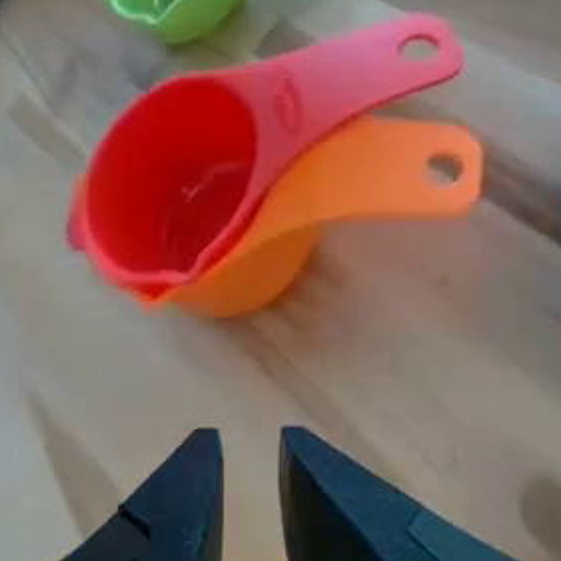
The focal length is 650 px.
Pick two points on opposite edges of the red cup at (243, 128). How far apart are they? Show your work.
True span ~ 12.4 cm
Edges: (87, 252), (374, 26)
Span in pixels = sqrt((374 - 87)**2 + (252 - 26)**2) = 365 px
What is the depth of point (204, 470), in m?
0.086
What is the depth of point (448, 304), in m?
0.223
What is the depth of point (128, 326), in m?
0.301
